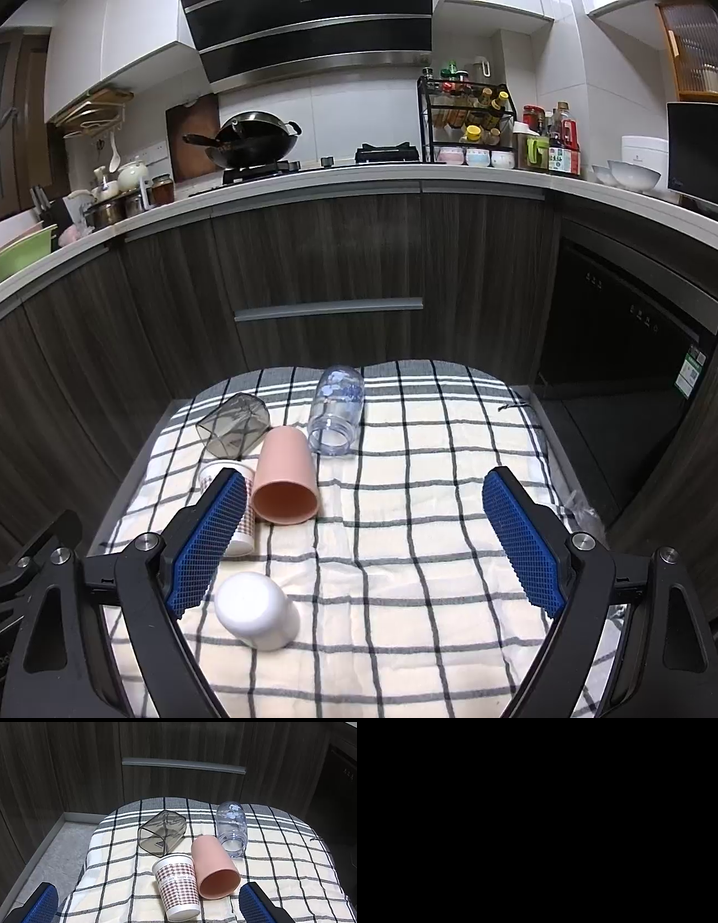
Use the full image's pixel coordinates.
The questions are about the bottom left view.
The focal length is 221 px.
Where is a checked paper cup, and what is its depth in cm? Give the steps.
Pixel: (178, 887)
Edge pixels: (158, 890), (196, 884)
Size in pixels = sqrt((196 - 158)^2 + (890 - 884)^2) = 38 px
Physical size: about 5.9 cm
Distance from the camera = focal length * physical size / size in pixels = 221 * 5.9 / 38 = 34.3 cm
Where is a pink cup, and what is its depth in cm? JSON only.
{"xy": [214, 867], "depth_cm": 32.8}
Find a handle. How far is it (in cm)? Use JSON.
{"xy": [183, 765], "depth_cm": 98.7}
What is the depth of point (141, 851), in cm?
45.2
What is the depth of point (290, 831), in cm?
49.4
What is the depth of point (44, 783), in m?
1.03
